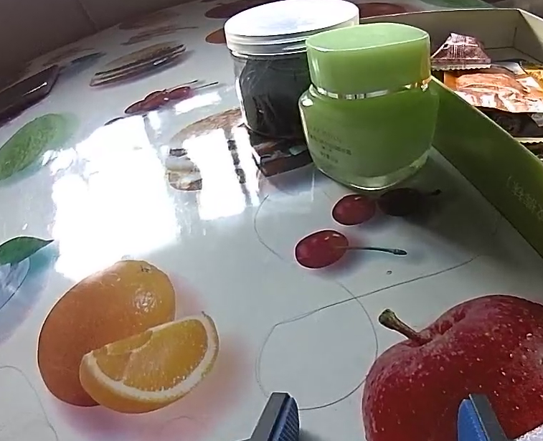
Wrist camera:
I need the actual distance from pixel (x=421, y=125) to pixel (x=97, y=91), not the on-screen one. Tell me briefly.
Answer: A straight line from pixel (x=421, y=125) to pixel (x=97, y=91) would be 287 mm long.
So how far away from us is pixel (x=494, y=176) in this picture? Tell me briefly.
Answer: Pixel (x=494, y=176) has a depth from the camera of 162 mm.
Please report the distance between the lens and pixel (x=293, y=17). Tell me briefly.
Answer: From where the picture was taken, pixel (x=293, y=17) is about 211 mm away.
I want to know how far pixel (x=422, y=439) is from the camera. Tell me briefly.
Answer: In camera coordinates, pixel (x=422, y=439) has a depth of 108 mm.
